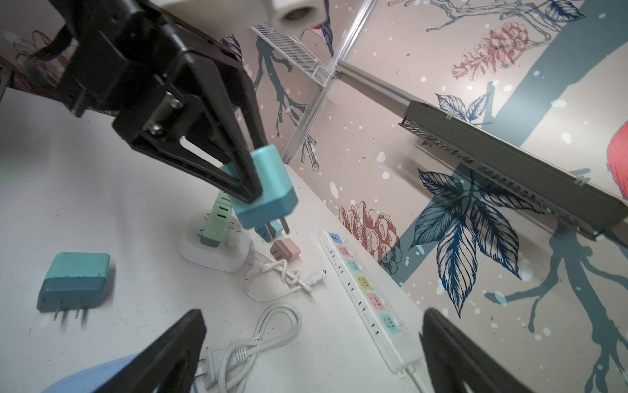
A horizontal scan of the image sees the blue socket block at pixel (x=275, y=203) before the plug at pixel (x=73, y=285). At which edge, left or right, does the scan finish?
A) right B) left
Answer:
B
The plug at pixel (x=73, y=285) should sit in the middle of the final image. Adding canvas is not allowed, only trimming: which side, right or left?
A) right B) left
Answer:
A
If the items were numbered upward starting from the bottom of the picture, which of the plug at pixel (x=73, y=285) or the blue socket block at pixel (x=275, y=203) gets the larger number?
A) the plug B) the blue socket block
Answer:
B
